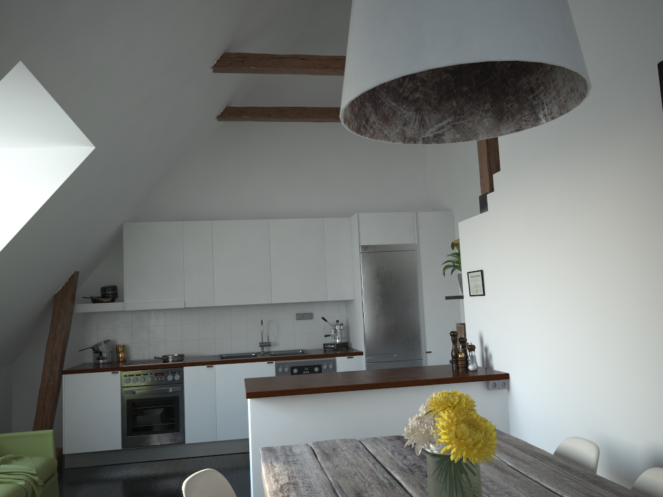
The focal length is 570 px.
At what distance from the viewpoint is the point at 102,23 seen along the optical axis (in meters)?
2.99

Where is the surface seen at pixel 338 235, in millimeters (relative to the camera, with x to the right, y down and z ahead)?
(74, -145, 6291)

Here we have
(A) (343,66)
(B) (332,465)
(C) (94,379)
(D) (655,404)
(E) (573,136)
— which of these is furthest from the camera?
(C) (94,379)

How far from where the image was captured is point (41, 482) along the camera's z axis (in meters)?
3.69

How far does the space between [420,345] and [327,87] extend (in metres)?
3.26

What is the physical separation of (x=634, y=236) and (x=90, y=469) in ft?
16.4

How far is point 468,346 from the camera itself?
396cm

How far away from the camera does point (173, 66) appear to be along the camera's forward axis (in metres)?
4.23

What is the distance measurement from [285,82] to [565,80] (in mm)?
5507

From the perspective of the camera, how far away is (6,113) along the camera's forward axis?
327 centimetres

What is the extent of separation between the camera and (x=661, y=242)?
2351 millimetres

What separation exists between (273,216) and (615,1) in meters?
4.58

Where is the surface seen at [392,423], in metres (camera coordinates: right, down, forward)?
(0.38, 1.10, 3.59)

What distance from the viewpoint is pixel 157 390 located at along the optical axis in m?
5.50

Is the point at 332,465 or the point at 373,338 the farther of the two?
the point at 373,338

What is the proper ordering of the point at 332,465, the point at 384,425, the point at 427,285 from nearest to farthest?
the point at 332,465, the point at 384,425, the point at 427,285

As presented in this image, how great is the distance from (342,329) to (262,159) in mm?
2178

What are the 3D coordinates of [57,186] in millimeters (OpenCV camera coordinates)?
(-1885, -429, 3947)

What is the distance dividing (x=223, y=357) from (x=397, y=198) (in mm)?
2756

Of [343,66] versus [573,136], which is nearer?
[573,136]

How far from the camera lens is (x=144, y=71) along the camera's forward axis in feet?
12.6

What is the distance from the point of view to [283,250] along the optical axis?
618 centimetres

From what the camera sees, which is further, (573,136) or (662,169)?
(573,136)
